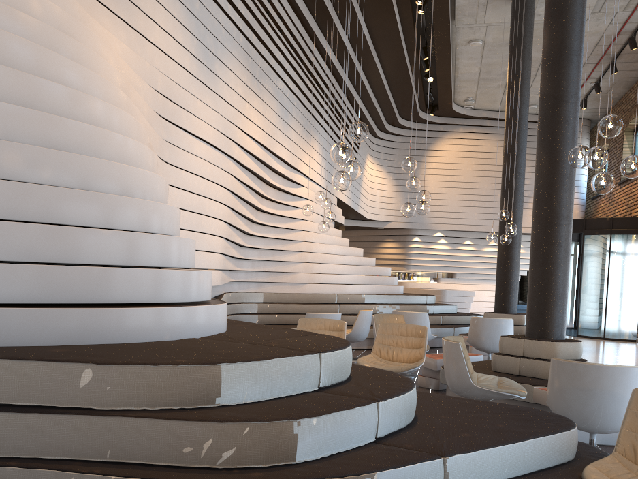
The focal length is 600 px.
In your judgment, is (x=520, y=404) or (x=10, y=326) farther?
(x=520, y=404)

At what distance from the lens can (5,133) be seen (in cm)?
276

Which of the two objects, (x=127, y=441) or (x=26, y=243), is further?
(x=26, y=243)

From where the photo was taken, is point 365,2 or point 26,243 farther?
point 365,2

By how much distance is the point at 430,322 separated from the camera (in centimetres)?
1118

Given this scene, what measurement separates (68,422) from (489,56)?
13.4 metres

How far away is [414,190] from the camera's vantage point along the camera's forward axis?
6984mm

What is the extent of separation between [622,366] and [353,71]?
10.0 metres

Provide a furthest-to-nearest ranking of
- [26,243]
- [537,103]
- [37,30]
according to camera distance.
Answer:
[537,103] > [37,30] > [26,243]

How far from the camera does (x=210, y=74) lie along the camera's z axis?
6199mm

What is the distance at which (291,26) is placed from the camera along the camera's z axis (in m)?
9.34

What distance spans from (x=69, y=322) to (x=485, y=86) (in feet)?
48.9

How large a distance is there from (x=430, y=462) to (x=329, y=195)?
9.99 metres

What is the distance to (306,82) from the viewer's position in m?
10.1

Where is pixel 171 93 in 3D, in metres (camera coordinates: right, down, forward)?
(-1.27, -1.25, 5.33)

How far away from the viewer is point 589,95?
16.2 meters

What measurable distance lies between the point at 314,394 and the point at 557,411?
221 cm

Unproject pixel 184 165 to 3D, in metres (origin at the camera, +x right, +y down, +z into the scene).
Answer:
(-1.23, -0.67, 5.59)

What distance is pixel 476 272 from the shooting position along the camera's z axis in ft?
63.3

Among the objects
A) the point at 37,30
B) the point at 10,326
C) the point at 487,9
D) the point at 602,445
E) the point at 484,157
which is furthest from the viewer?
the point at 484,157

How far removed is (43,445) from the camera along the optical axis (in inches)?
81.9

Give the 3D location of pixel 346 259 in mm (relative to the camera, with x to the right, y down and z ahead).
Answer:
(512, 390, 11318)

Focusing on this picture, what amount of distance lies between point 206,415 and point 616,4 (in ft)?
37.9
